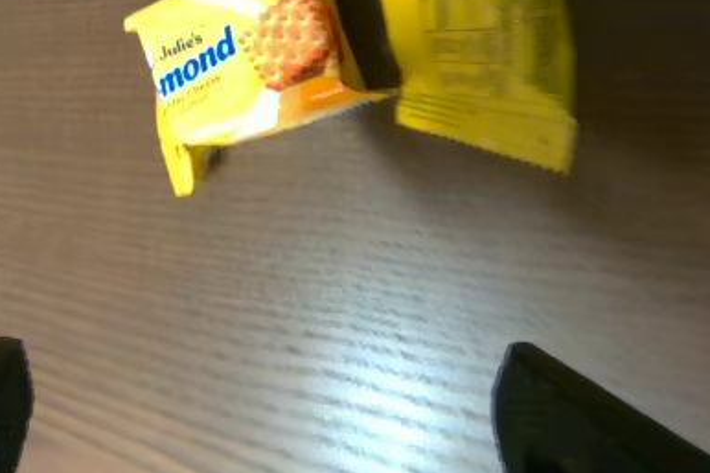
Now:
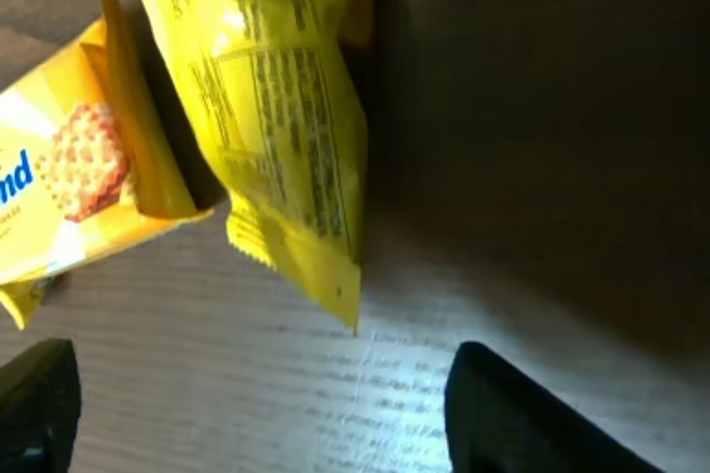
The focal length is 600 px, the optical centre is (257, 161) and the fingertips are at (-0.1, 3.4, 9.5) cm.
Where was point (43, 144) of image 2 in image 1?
[249, 21]
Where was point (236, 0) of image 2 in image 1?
out of view
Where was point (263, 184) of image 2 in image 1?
[483, 56]
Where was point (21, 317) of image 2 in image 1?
[192, 181]
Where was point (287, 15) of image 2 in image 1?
out of view
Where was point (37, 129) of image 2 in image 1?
[244, 8]
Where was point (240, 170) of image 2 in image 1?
[451, 47]
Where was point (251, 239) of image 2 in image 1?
[426, 116]
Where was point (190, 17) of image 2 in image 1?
out of view
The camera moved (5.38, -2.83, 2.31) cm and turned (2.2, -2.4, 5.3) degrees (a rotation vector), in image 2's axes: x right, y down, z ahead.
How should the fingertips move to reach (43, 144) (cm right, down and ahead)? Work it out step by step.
Match in image 1: (249, 21)
Lens distortion: small
With the camera's turn undone = (249, 21) rotated by (-2.2, 2.4, -5.3) degrees = (262, 45)
Shift in x = 262 - 43 = 219 px
Pixels from centre = 262 - 257 = 5 px
Depth = (focal length · move right - pixels from centre · move ahead) / shift = (600 · 5.38 - 5 · 2.31) / 219 = (3228 - 11.55) / 219 = 3216.45 / 219 = 14.7 cm
Right of the camera = (x - centre x) · depth / focal length = (43 - 257) · 14.7 / 600 = -5.2 cm
Down from the camera = (y - centre y) · depth / focal length = (144 - 161) · 14.7 / 600 = -0.4 cm
Offset = (right, down, depth) - fingertips = (-5.2, -0.4, 14.7) - (-0.1, 3.4, 9.5) = (-5.1, -3.8, 5.2) cm
Between the fingers? no
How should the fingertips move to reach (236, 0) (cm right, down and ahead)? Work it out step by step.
Match in image 1: out of view, so can't triangulate
Depth ≈ 10.5 cm
Right of the camera = (x - centre x) · depth / focal length = (236 - 257) · 10.5 / 600 = -0.4 cm
Down from the camera = (y - centre y) · depth / focal length = (0 - 161) · 10.5 / 600 = -2.8 cm
Offset = (right, down, depth) - fingertips = (-0.4, -2.8, 10.5) - (-0.1, 3.4, 9.5) = (-0.3, -6.2, 1.0) cm
Between the fingers? no
